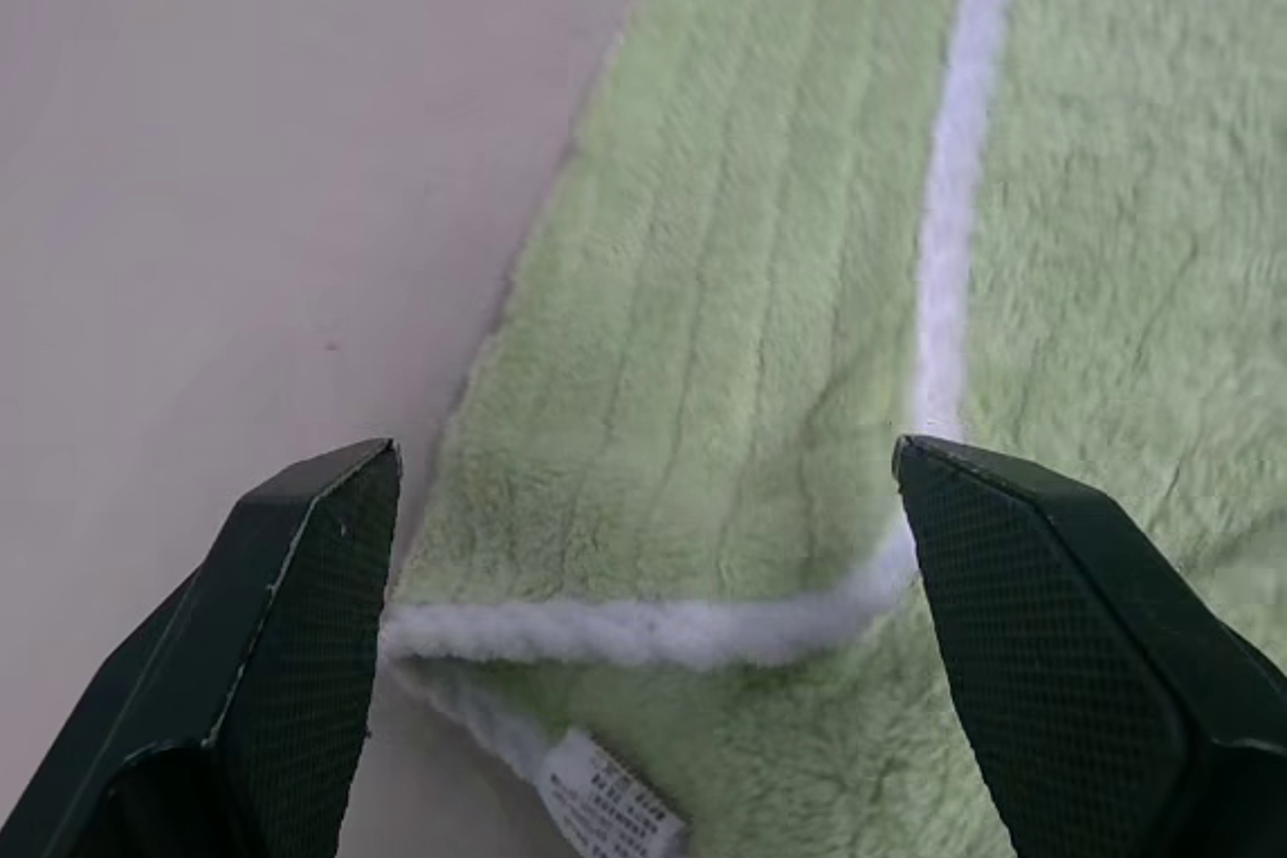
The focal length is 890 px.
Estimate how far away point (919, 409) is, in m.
0.125
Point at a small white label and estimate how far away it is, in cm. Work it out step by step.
Position in the image: (612, 809)
Opposite edges: (574, 847), (641, 781)
Size in pixels = √((641 − 574)² + (847 − 781)²) = 94 px
True size ≈ 1.3 cm
Distance = focal length × true size ÷ size in pixels = 890 × 1.3 ÷ 94 = 12.3 cm
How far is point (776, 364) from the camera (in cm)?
14.0
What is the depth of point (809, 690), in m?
0.114
